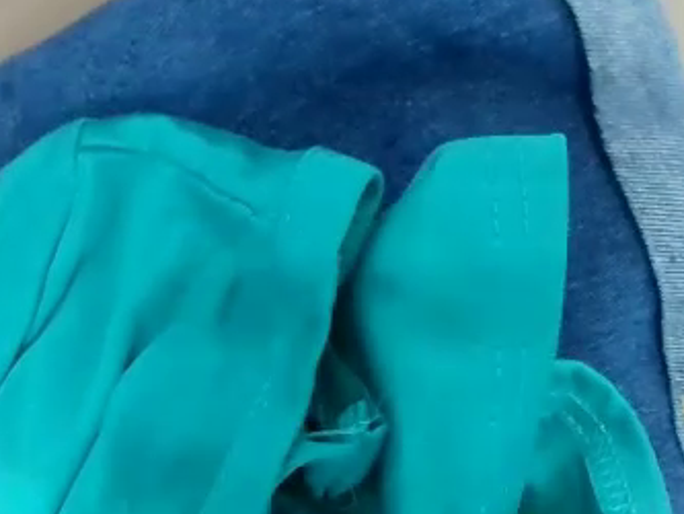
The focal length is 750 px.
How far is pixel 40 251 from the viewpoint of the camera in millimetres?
129

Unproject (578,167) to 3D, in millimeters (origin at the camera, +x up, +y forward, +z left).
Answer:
(19, 153, -50)

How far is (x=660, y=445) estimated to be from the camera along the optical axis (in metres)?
0.166

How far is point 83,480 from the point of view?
0.384 feet

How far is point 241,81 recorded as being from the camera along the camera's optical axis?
0.482 ft

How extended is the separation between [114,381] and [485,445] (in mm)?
63

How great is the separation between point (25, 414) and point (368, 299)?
0.063m

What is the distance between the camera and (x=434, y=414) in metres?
0.118

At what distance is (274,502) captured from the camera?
119mm

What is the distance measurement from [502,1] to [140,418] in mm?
104

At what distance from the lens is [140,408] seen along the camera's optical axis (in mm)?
119

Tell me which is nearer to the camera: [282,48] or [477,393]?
[477,393]

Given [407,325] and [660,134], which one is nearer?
[407,325]

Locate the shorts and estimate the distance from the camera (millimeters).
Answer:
[479, 54], 145 millimeters

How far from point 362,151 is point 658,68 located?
67mm

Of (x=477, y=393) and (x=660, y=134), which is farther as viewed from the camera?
(x=660, y=134)

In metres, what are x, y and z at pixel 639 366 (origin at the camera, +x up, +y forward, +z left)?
(-0.024, 0.163, -0.069)

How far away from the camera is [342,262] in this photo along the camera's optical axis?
124mm
